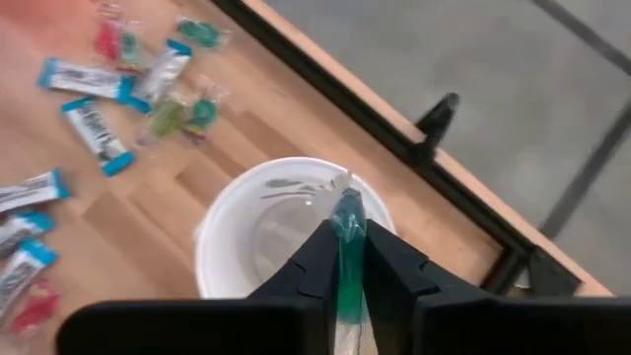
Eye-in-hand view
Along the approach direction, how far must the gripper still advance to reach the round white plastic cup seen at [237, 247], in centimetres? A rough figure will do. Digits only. 18
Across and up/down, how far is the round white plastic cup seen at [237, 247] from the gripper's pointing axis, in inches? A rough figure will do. left by 4, then down by 5
